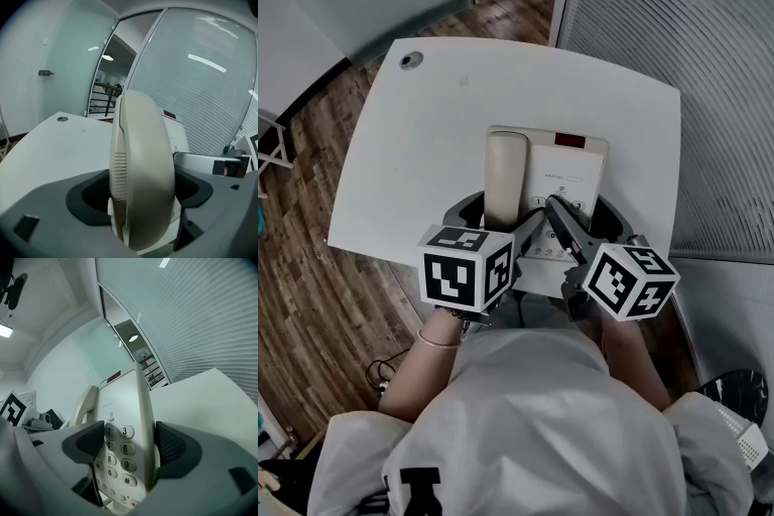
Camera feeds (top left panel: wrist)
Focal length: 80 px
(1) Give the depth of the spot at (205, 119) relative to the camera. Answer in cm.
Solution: 36.4 cm
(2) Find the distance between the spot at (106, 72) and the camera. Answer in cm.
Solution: 426.7 cm
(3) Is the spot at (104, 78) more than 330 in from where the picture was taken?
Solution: no
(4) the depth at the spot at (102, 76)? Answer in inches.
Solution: 186.2 in
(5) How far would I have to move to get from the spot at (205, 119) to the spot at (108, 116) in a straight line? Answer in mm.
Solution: 2089 mm
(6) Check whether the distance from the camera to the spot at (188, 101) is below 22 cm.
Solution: no
